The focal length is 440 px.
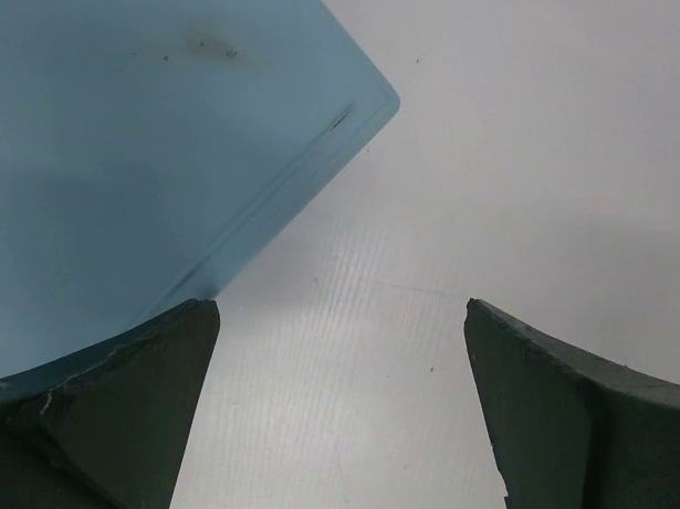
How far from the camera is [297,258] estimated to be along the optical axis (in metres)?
0.243

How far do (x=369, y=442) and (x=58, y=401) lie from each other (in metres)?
0.230

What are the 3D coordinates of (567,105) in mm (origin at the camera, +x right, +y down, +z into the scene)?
(145, -95, 275)

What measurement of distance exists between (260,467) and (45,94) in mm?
218

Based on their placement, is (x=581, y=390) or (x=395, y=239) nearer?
(x=581, y=390)

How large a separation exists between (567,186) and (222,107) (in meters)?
0.233

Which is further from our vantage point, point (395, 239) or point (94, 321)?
point (395, 239)

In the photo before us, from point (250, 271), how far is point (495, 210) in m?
0.154

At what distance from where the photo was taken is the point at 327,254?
247mm

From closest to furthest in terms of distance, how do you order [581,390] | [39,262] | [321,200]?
[581,390] < [39,262] < [321,200]

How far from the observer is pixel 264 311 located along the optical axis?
242 mm

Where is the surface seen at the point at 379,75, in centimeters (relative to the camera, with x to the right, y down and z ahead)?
(1.4, -6.5, 15.7)

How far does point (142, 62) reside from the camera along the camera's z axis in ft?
0.445

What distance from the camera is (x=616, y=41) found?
0.914 ft

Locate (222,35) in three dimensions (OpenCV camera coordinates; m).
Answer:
(-0.038, -0.072, 0.140)

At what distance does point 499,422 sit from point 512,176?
193 millimetres

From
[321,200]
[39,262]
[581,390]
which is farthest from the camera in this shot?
[321,200]

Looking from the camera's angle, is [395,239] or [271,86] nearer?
[271,86]

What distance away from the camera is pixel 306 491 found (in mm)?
262

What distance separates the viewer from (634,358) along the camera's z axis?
1.030 ft

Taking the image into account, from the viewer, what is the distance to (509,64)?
26.2 cm

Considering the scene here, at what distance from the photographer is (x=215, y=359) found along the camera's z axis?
0.238 metres

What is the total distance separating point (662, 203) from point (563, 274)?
9.3 centimetres
